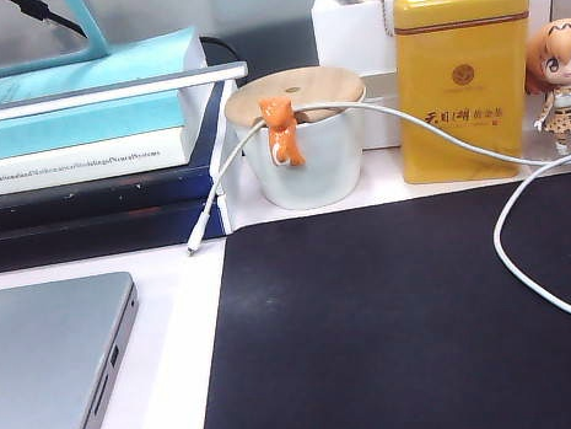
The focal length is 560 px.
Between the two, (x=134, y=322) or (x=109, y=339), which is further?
(x=134, y=322)

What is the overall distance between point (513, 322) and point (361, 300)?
0.271ft

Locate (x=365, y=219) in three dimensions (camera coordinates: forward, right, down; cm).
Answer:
(39.5, 5.7, 0.4)

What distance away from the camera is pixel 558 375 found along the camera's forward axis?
0.257 metres

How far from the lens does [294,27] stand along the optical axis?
0.617 m

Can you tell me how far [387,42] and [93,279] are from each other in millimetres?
278

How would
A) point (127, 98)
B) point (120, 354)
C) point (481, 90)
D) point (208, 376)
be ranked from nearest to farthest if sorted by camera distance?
point (208, 376), point (120, 354), point (481, 90), point (127, 98)

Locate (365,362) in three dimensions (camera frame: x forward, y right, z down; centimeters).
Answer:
(28.4, 4.1, 7.6)

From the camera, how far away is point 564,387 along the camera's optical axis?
25.1 cm

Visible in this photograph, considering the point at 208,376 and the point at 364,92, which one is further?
the point at 364,92

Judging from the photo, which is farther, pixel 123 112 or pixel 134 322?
pixel 123 112

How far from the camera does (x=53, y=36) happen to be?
0.569 meters

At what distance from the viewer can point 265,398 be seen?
0.902 ft

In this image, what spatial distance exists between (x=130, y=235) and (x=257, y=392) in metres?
0.181

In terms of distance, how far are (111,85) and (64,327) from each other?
0.635 ft

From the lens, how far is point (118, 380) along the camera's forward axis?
30.6 centimetres

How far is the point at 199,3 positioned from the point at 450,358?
476 millimetres

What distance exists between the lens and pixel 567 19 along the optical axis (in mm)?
386

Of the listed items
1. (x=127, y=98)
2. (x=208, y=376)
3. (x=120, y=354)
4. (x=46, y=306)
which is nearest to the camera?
(x=208, y=376)

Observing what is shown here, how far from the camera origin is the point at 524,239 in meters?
0.345

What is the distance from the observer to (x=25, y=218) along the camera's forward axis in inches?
16.36

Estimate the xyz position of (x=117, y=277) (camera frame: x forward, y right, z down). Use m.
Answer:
(0.358, -0.108, 0.040)

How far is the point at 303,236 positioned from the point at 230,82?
227 millimetres
